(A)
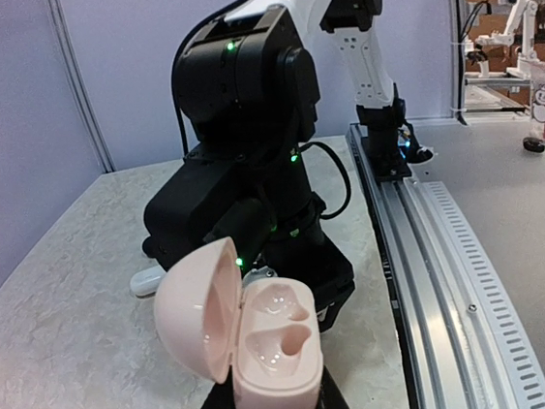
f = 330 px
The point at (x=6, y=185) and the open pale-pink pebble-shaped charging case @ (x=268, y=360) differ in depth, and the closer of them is the open pale-pink pebble-shaped charging case @ (x=268, y=360).
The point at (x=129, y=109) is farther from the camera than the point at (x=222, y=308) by seventy-seven centimetres.
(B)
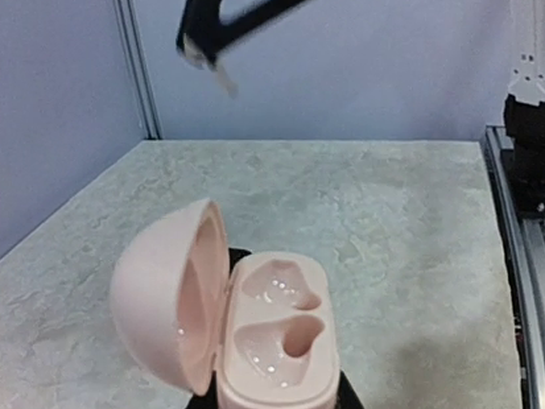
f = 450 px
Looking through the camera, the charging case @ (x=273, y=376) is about seven centimetres away.
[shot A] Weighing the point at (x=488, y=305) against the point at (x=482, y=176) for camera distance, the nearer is the point at (x=488, y=305).
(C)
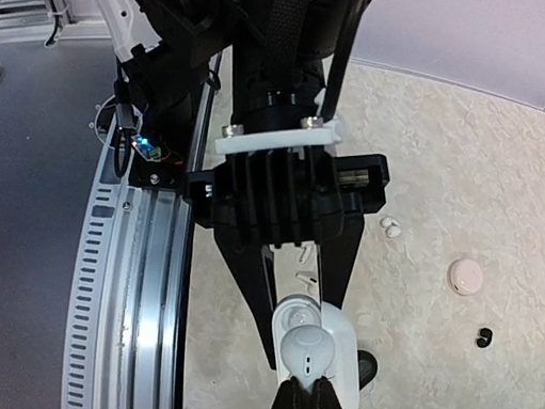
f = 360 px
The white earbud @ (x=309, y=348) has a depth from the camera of nine centimetres.
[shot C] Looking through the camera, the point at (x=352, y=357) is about fifteen centimetres away.
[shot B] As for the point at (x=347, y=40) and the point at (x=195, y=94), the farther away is the point at (x=195, y=94).
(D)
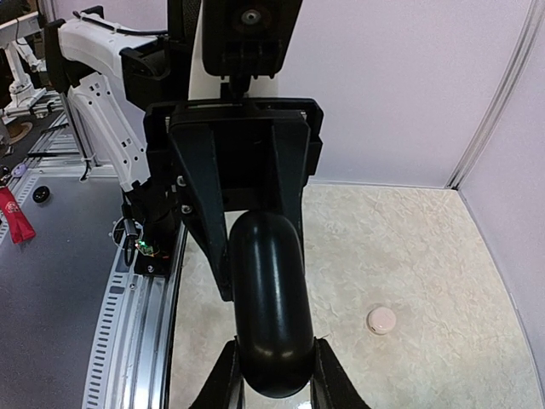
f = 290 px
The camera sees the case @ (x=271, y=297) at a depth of eight centimetres.
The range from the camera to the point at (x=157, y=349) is thirty-nine centimetres.
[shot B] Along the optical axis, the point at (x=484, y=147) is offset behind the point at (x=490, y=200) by nineteen centimetres.
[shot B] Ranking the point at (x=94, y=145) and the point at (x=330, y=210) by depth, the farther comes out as the point at (x=94, y=145).
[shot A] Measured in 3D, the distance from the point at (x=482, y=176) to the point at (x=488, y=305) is thirty centimetres.
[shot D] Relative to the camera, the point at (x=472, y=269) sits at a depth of fifty-four centimetres.
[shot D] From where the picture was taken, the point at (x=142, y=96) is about twenty-four centimetres away.
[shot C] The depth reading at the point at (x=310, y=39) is sixteen centimetres.
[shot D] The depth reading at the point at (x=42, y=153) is sixty-eight centimetres.
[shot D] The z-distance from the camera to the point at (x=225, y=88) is sixteen centimetres.
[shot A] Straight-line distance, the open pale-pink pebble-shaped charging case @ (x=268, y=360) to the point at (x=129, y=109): ninety-three centimetres.
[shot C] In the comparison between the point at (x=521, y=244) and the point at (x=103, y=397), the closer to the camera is the point at (x=103, y=397).
